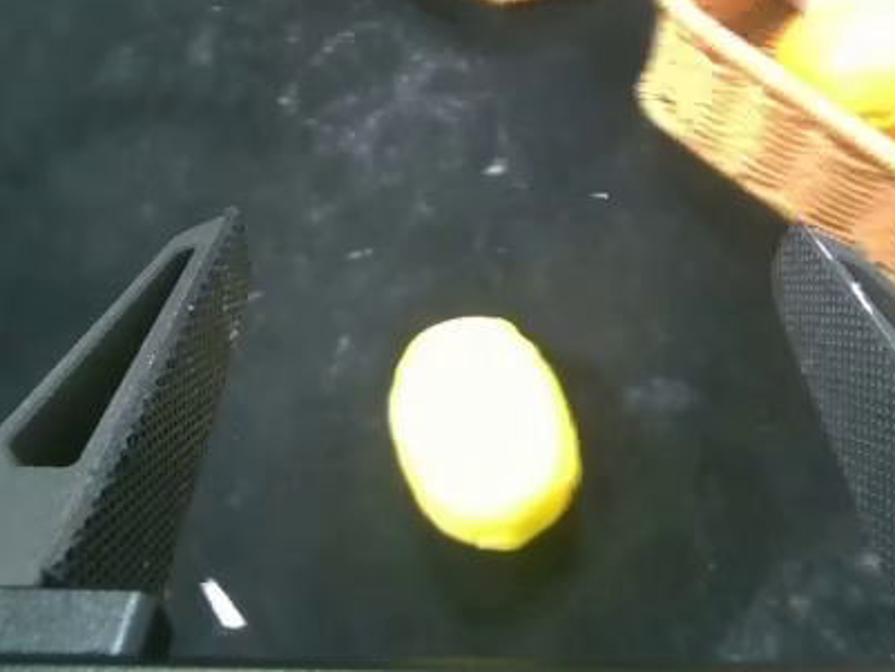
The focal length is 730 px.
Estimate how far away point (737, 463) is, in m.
0.268
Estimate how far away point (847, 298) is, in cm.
10.4
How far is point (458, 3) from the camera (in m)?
0.384
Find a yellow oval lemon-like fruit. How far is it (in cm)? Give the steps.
Position in the image: (478, 414)
Endpoints: (446, 322), (521, 546)
Apparent size = sqrt((521 - 446)^2 + (546 - 322)^2) = 236 px
Actual size: about 8.2 cm
Depth = focal length * actual size / apparent size = 730 * 8.2 / 236 = 25.4 cm
